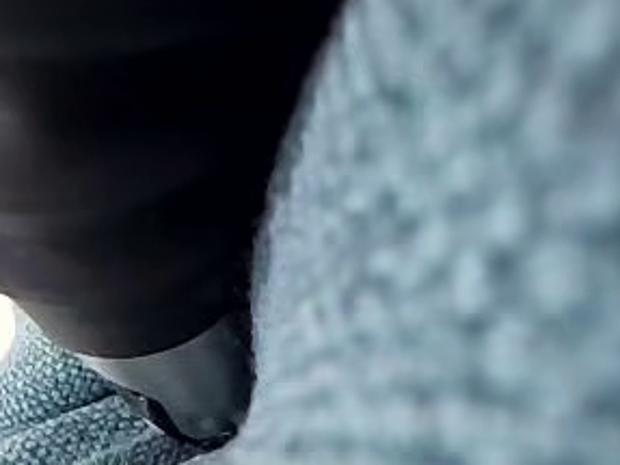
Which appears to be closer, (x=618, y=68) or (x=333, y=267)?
(x=618, y=68)

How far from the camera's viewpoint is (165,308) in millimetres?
78

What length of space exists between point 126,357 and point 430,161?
0.155 ft

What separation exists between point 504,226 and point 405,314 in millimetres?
16

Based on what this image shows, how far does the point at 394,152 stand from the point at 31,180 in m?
0.036

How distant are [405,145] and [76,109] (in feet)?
0.107

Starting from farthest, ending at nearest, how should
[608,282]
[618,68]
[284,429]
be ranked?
1. [284,429]
2. [608,282]
3. [618,68]

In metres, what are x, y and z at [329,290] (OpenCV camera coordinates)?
(0.002, 0.007, 0.077)

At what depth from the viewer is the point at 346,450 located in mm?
71

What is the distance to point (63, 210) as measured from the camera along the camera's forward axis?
66mm

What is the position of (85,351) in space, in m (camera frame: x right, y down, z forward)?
(-0.028, 0.015, 0.086)

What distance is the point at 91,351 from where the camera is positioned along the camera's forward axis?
86 millimetres

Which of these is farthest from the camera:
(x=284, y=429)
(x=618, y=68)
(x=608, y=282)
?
(x=284, y=429)

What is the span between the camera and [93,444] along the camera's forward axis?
100 millimetres

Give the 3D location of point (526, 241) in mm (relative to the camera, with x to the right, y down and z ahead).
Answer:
(21, 1, 61)

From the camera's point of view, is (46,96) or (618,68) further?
(46,96)

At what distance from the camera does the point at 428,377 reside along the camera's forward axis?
0.220 ft

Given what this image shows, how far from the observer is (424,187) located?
0.234 ft

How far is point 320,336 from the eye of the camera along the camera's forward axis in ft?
0.253

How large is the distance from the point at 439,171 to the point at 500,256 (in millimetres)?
12

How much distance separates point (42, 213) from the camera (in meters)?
0.066

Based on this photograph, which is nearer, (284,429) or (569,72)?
(569,72)
